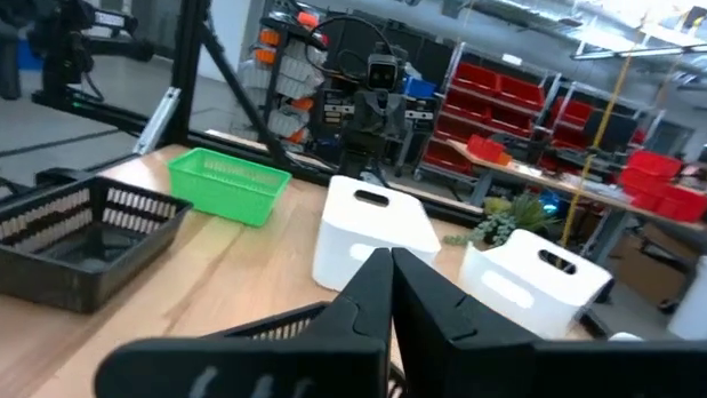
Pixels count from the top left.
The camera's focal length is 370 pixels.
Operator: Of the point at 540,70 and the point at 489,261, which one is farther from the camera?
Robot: I think the point at 540,70.
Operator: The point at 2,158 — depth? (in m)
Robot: It's 2.14 m away.
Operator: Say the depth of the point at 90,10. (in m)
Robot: Approximately 0.64 m.
